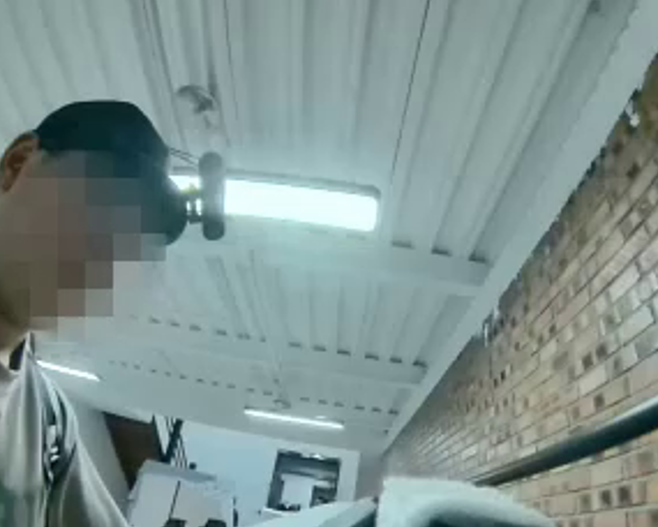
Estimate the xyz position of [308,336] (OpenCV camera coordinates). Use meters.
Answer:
(-0.187, 0.622, 2.968)

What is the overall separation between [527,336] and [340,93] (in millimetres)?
1214

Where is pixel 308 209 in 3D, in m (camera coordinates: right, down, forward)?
(-0.082, -0.212, 1.378)

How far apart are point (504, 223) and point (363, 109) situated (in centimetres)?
91.2

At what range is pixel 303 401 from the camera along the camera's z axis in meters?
4.15

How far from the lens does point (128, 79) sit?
1492mm

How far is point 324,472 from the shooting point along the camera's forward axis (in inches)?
171.93

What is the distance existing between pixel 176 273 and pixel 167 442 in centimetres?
453.9

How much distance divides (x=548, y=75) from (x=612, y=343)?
3.463 ft

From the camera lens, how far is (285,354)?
3.13 metres

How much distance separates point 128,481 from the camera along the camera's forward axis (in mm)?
5487

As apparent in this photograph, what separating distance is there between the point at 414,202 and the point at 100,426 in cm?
629.3

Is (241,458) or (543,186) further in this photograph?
(241,458)

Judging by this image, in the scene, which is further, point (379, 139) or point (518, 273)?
point (379, 139)

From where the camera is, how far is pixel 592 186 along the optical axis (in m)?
0.89

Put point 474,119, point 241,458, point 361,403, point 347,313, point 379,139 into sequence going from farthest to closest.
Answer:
point 241,458 → point 361,403 → point 347,313 → point 379,139 → point 474,119

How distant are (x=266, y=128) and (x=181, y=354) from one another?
2964mm

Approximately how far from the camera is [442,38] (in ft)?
3.83

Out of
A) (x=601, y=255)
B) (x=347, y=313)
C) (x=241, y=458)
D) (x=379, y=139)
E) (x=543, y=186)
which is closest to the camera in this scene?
(x=601, y=255)

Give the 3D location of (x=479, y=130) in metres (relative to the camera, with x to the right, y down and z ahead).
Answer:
(0.618, -0.586, 1.391)

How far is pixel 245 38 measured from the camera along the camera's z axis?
1.31 metres

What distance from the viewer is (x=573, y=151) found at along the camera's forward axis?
101.7 cm

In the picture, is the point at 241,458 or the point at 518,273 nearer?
the point at 518,273
